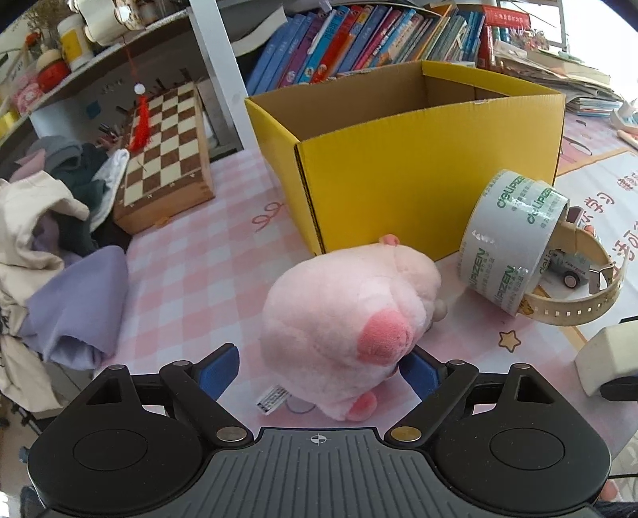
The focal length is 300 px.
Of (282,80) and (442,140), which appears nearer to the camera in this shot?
(442,140)

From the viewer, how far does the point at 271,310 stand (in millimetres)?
124

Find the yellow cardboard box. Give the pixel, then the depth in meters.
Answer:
[430, 175], 0.161 meters

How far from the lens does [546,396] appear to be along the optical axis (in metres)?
0.063

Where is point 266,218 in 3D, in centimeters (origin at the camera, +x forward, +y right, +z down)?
(31.1, -5.7, -6.1)

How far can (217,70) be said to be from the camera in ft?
1.266

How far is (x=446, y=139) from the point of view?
147mm

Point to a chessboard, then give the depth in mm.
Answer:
(164, 147), 369 mm

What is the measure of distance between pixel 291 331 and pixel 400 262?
0.215 ft

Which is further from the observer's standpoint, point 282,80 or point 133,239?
point 282,80

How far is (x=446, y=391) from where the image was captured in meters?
0.076

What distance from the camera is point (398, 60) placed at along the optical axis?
1.715ft

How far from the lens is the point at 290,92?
28.7 cm

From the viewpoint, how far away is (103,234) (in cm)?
32.2

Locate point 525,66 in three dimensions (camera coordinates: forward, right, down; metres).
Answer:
(0.408, 0.448, -0.454)

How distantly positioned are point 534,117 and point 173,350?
332 mm

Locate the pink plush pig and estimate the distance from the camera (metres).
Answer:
[342,314], 0.108 metres

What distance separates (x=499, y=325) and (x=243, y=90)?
1.644 ft

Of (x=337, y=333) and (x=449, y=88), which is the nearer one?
(x=337, y=333)

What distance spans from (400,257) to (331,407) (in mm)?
82
